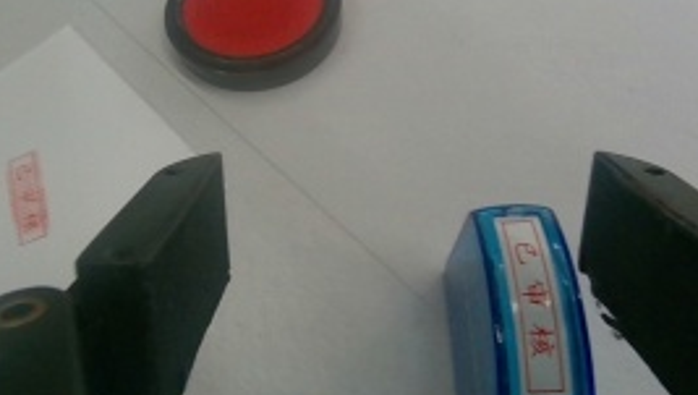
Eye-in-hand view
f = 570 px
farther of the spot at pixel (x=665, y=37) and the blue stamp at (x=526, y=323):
the spot at pixel (x=665, y=37)
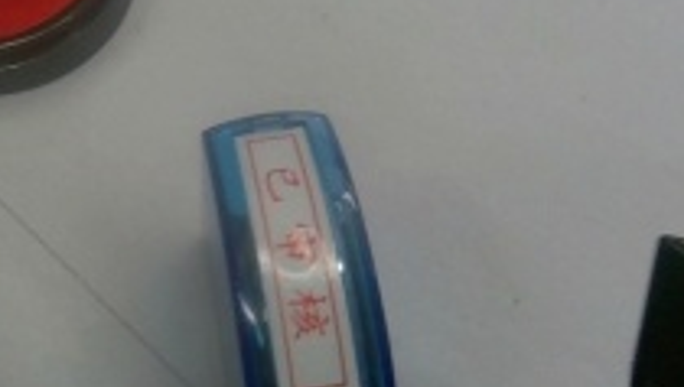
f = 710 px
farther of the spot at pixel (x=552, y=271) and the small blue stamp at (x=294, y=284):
the spot at pixel (x=552, y=271)
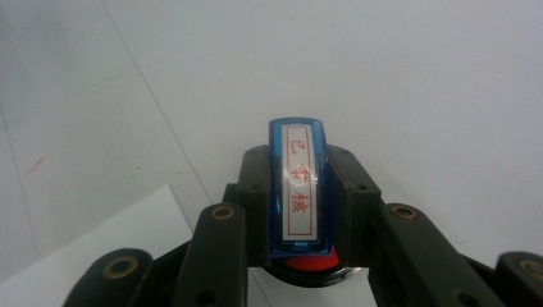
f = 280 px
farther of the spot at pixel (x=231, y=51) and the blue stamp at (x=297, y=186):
the spot at pixel (x=231, y=51)
